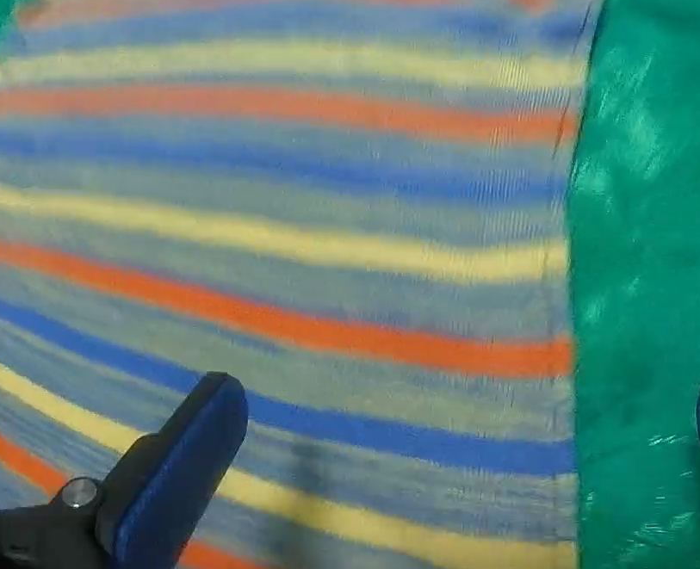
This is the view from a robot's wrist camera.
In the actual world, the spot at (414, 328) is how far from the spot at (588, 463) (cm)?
5.9 cm.
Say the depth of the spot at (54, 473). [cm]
15.1 cm.
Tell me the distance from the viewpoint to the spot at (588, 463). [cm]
11.9 cm.
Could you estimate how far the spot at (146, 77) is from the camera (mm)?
222 mm.
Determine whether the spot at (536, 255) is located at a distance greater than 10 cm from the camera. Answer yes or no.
Yes.
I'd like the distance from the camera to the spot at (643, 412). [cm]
12.0 cm.
